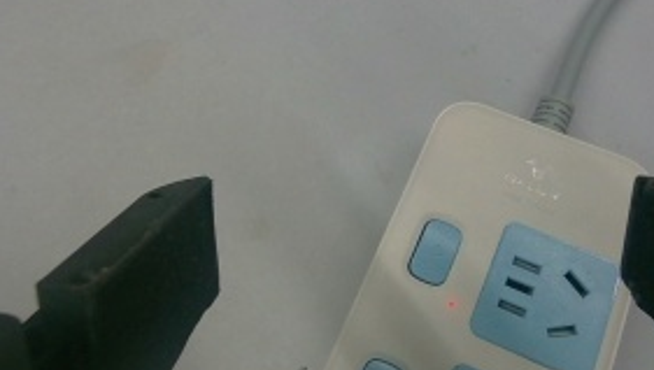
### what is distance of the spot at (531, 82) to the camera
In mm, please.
About 182 millimetres

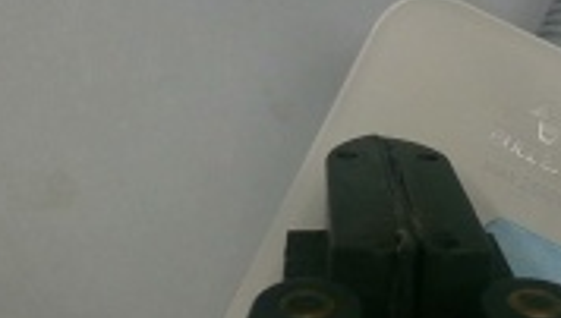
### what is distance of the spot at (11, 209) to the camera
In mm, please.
About 138 millimetres

